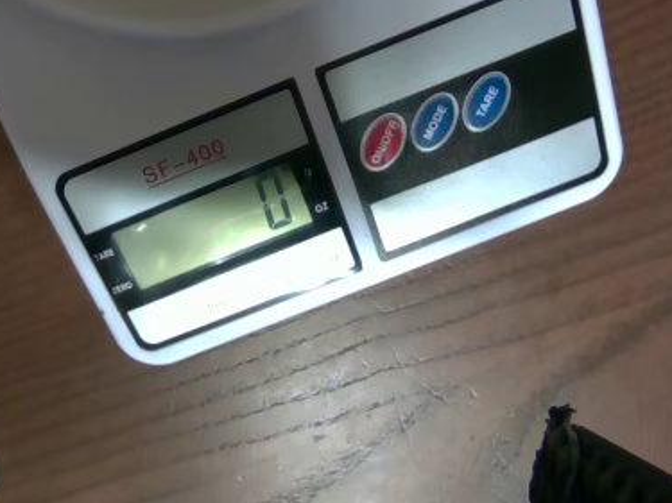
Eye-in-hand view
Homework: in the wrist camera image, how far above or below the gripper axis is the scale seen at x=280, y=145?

I'd say 31 millimetres up.

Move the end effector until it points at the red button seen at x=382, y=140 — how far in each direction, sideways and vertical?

That's 31 millimetres to the right and 32 millimetres up.

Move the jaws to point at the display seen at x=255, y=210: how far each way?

Correction is 2 millimetres to the left and 14 millimetres up.

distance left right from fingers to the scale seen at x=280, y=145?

5 millimetres to the right or so.

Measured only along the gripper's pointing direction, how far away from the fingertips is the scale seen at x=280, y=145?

78 millimetres.

